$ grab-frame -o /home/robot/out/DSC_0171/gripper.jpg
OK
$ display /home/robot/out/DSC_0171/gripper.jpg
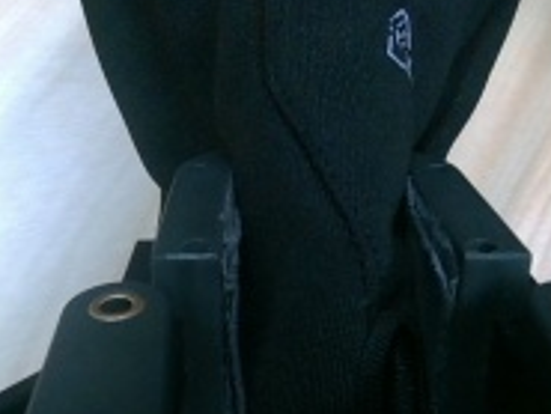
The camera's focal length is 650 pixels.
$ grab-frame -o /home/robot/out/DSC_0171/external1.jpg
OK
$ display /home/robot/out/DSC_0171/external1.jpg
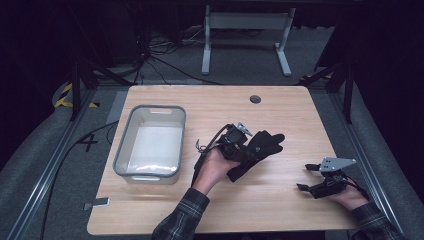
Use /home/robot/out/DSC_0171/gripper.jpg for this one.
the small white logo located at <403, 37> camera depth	10.0 centimetres
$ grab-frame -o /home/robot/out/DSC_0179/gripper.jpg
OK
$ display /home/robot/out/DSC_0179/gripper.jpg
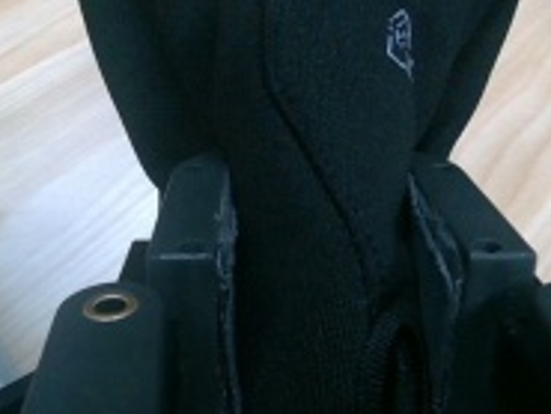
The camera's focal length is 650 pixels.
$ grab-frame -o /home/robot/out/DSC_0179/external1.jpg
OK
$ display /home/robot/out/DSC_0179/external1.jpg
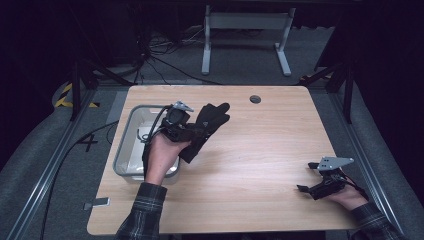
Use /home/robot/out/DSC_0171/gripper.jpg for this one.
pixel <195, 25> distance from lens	10.9 centimetres
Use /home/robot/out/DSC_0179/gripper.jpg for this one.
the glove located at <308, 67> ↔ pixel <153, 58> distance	3.1 centimetres
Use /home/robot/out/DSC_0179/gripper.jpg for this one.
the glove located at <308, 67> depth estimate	9.9 centimetres
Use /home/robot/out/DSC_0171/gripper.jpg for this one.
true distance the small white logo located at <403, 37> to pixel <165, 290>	5.3 centimetres
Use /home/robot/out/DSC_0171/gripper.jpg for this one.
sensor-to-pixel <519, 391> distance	7.7 centimetres
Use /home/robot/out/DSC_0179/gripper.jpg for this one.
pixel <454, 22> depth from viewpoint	11.1 centimetres
